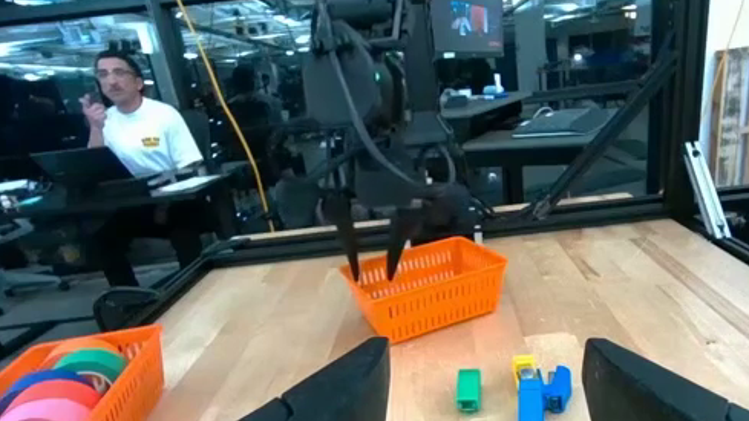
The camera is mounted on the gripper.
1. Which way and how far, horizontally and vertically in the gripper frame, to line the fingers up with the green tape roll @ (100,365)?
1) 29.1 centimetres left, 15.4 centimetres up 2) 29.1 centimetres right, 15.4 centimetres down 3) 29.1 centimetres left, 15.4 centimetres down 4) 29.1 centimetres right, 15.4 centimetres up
3)
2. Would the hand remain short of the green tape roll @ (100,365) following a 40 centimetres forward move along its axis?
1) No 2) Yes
1)
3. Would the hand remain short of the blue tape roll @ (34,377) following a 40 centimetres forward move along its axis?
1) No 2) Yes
1)
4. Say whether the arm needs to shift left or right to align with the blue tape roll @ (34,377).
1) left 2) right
1)
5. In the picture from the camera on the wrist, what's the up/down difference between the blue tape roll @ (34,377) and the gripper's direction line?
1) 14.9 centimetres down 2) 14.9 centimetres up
1)
